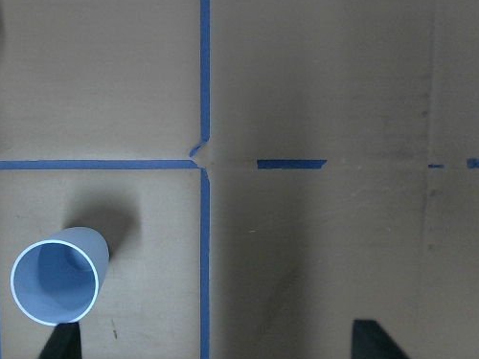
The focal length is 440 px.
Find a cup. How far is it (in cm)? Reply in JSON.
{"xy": [57, 277], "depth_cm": 46.8}
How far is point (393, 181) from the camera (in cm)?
47.6
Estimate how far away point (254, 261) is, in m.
0.490
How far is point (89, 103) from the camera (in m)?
0.479
